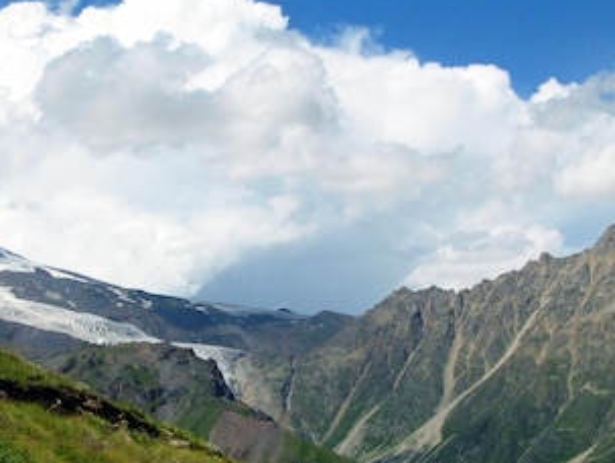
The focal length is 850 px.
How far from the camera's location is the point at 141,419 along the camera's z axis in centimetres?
3232

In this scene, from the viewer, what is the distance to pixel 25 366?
30.7m

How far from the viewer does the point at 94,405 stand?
30.2 metres

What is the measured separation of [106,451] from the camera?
59.5ft

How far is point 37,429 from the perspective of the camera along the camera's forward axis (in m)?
17.5

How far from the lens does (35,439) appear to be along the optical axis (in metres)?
16.3

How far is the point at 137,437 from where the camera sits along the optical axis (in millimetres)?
26576
